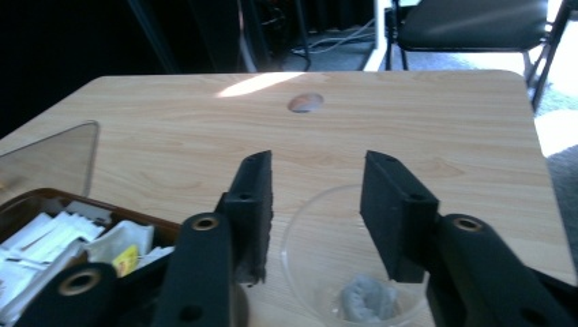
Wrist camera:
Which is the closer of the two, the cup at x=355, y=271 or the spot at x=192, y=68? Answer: The nearer one is the cup at x=355, y=271.
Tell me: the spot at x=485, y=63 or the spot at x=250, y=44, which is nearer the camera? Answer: The spot at x=485, y=63 is closer.
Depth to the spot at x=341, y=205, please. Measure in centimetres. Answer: About 26.2 centimeters from the camera.
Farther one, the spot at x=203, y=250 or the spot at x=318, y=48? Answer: The spot at x=318, y=48 is further away.
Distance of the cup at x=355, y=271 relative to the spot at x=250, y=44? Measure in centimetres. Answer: That's roughly 156.8 centimeters.
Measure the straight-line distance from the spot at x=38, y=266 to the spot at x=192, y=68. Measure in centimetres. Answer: I'd say 147.0 centimeters.
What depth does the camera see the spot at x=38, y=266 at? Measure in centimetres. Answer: Its depth is about 24.2 centimeters.
